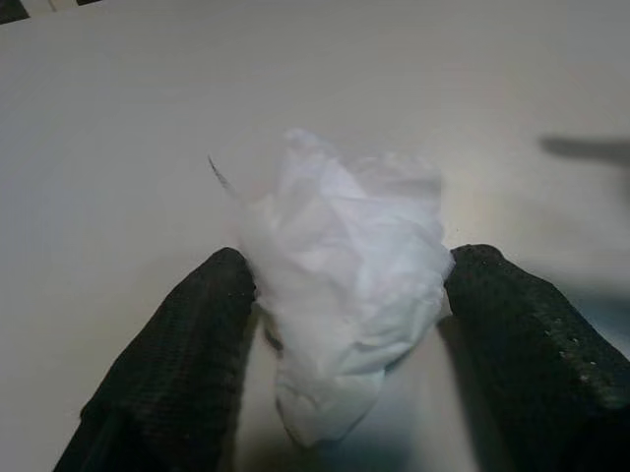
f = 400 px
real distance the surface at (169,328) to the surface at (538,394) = 6.2 cm
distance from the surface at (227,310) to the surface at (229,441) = 3.6 cm
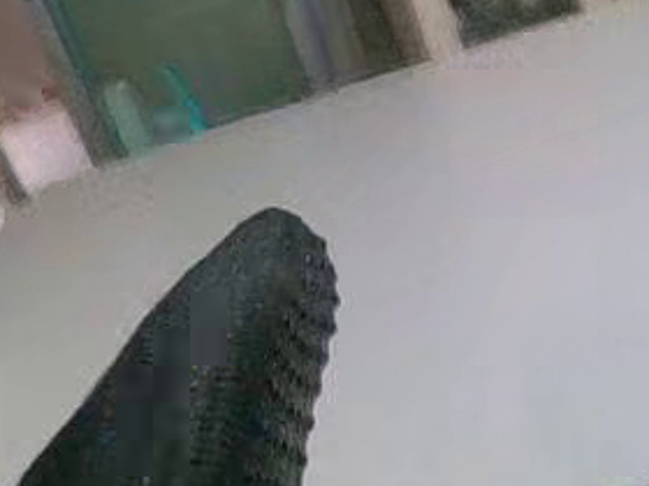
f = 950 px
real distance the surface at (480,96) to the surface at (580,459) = 45.2 cm
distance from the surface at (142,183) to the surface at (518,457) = 54.7 cm
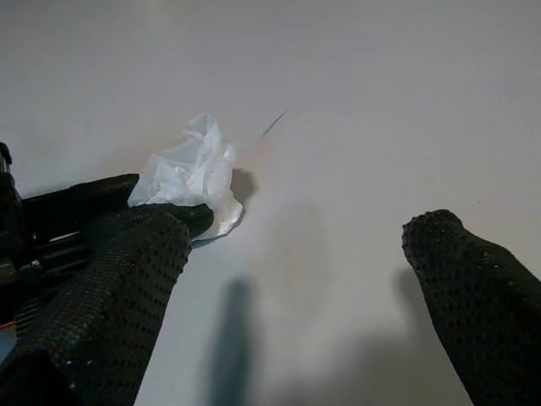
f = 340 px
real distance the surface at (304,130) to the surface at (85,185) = 14.5 cm
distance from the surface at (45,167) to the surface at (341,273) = 25.2 cm
